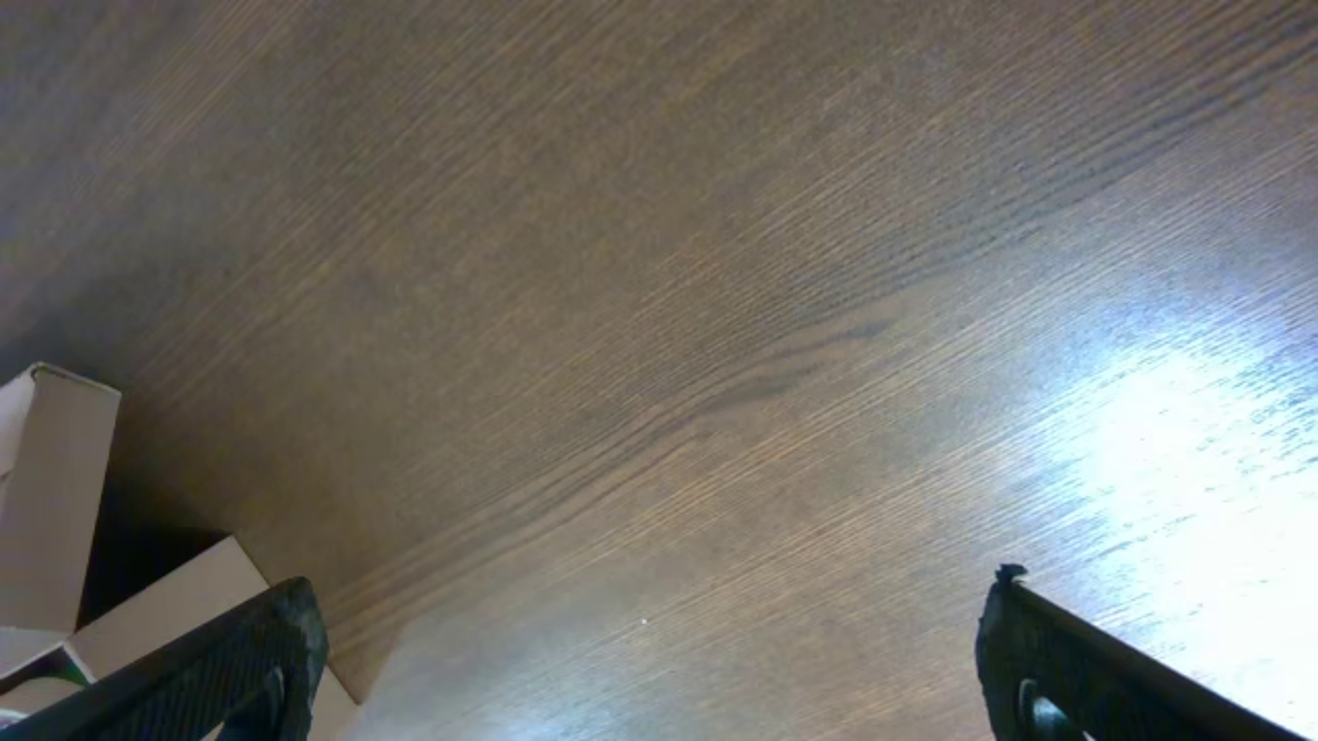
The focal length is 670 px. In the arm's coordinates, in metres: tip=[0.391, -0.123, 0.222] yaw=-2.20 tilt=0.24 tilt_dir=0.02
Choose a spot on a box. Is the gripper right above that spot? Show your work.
Box: at (56, 408)
Where the gripper would land: (727, 327)
Offset right in the picture ≈ -0.343 m
Offset up in the picture ≈ -0.048 m
Picture right, in the arm's axes = (cos(yaw), sin(yaw)) = (cos(-2.20), sin(-2.20)) = (-0.589, -0.808)
Picture up, in the arm's axes = (-sin(yaw), cos(yaw)) = (0.808, -0.589)
Move = offset right × picture right + offset up × picture up = -0.343 × (-0.589, -0.808) + (-0.048) × (0.808, -0.589) = (0.163, 0.305) m
New position = tip + move = (0.391, -0.123) + (0.163, 0.305) = (0.554, 0.182) m
Distance to move = √(0.163² + 0.305²) = 0.346 m
Lined up (within 0.02 m)? 0.346 ≥ 0.02, so no
